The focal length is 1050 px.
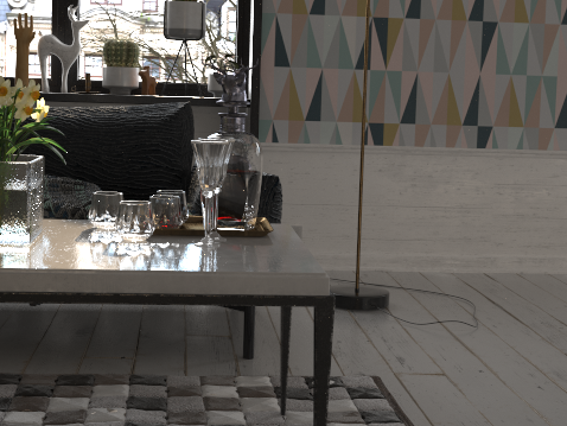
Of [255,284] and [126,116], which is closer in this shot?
[255,284]

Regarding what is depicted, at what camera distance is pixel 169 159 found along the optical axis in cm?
377

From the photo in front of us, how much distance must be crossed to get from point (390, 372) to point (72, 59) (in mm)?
2389

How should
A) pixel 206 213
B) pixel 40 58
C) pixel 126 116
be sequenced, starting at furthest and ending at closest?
pixel 40 58 > pixel 126 116 > pixel 206 213

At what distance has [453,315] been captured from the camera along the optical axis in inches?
160

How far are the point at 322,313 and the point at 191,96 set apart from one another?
3.19 meters

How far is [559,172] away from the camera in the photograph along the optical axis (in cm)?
503

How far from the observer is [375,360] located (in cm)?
335

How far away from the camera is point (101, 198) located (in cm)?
245

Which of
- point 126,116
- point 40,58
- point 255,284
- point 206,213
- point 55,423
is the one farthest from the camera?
point 40,58

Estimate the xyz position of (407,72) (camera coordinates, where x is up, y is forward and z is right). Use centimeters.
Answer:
(66, 491, 58)

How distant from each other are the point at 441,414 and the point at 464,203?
232cm

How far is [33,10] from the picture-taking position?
34611 millimetres

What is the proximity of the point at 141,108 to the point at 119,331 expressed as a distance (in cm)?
82

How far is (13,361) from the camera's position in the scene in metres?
3.19

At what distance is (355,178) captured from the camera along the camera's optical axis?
4943 millimetres

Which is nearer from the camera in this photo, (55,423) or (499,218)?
(55,423)

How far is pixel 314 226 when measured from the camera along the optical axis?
4954 mm

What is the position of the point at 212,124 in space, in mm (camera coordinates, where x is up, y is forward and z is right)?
(437, 5138, -347)

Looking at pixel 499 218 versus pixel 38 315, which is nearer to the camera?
pixel 38 315

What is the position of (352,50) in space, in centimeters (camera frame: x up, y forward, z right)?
(76, 487, 32)

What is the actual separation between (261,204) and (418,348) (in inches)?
29.6

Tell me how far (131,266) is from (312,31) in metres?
3.05
